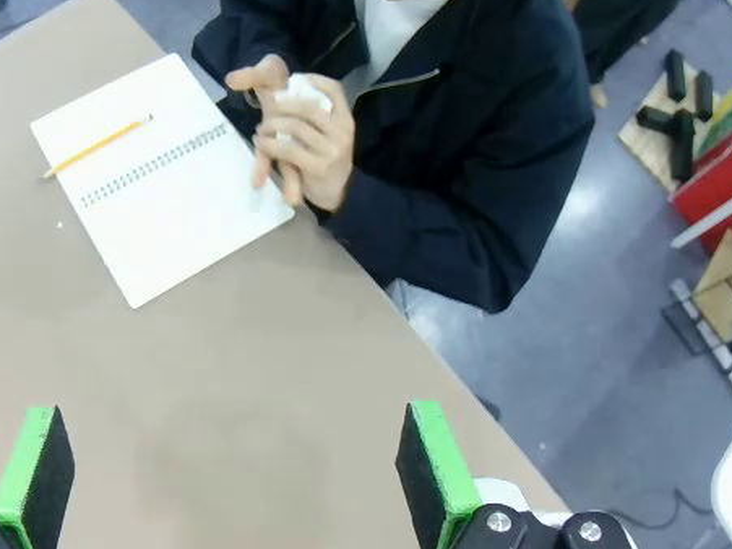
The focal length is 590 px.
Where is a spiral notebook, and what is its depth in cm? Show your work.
Position in the image: (164, 200)
Edges: (80, 218), (234, 130)
Apparent size = √((234 − 80)² + (218 − 130)²) = 177 px
Physical size ≈ 20.8 cm
Distance = focal length × physical size / apparent size = 590 × 20.8 / 177 = 69.3 cm
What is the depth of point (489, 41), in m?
0.54
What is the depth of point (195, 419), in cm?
57.9
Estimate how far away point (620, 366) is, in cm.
163.3
